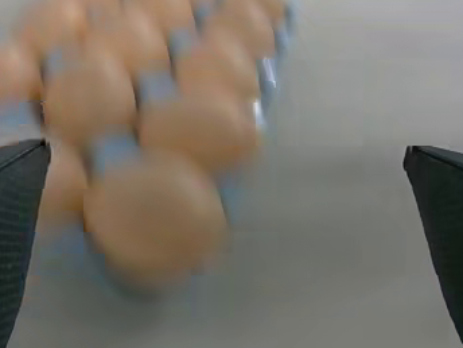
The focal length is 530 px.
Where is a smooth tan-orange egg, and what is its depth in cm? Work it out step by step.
Position in the image: (168, 198)
Edge pixels: (100, 249), (216, 188)
Size in pixels = sqrt((216 - 100)^2 + (249 - 188)^2) = 131 px
Physical size: about 4.4 cm
Distance from the camera = focal length * physical size / size in pixels = 530 * 4.4 / 131 = 17.8 cm
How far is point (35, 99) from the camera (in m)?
0.219
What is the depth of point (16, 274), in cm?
8.4
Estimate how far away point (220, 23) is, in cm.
28.5
